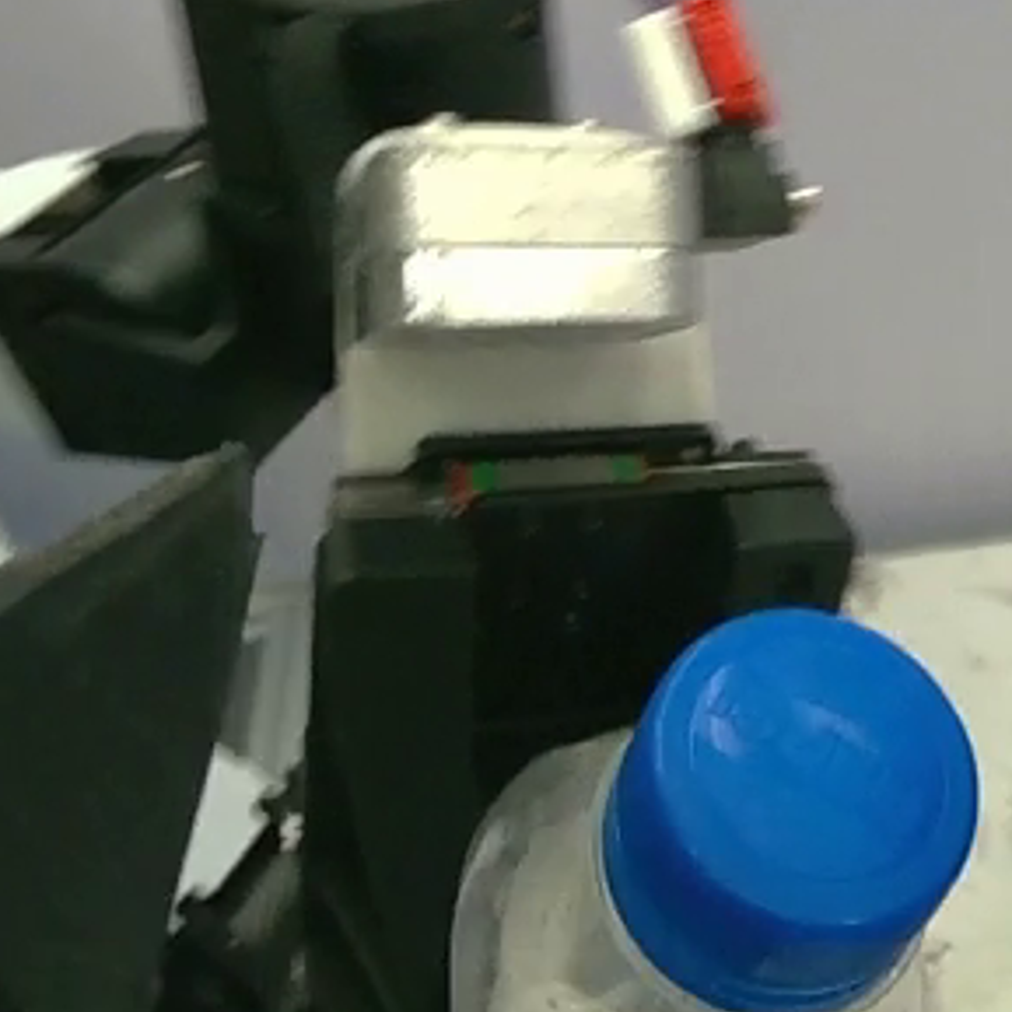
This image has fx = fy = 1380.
[request] How wide is the blue cap seen at (793, 793) where the fingers would close on it in centimeters?
[reply] To fit around the blue cap seen at (793, 793), the fingers should spread 2.9 cm.
[request] How far does the camera sit from the wider label-less bottle in centimeters?
[reply] The wider label-less bottle lies at roughly 11.4 cm from the camera.
